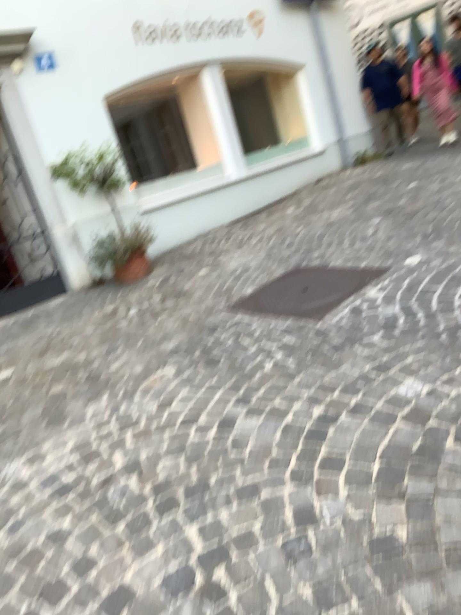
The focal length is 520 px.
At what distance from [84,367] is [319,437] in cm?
184

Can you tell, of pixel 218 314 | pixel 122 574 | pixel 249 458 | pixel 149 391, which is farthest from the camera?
pixel 218 314

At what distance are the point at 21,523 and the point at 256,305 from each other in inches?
80.8

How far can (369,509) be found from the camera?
1604 millimetres

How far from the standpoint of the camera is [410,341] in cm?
249

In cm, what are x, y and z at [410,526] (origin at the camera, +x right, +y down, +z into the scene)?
(53, 65, 151)

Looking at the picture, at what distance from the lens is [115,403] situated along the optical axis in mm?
2725

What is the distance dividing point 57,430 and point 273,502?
1.33 meters

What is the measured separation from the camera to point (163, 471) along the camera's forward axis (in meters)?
2.06

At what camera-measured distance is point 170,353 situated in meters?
3.20

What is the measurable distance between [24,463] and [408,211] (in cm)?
380

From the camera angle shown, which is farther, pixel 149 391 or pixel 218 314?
pixel 218 314

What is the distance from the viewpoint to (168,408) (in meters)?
2.54

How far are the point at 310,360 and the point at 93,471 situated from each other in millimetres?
1148

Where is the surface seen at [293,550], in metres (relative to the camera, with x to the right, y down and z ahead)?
(0.19, 0.74, 1.53)

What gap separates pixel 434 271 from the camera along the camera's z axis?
10.5ft

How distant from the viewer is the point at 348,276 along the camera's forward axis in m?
3.58

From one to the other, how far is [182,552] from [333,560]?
48 cm

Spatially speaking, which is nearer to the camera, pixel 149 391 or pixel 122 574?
pixel 122 574

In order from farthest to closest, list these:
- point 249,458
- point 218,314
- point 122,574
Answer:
point 218,314
point 249,458
point 122,574

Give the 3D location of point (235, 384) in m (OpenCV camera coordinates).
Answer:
(0.03, 0.42, 2.60)

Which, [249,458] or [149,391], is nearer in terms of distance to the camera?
[249,458]

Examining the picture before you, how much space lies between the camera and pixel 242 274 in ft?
14.5
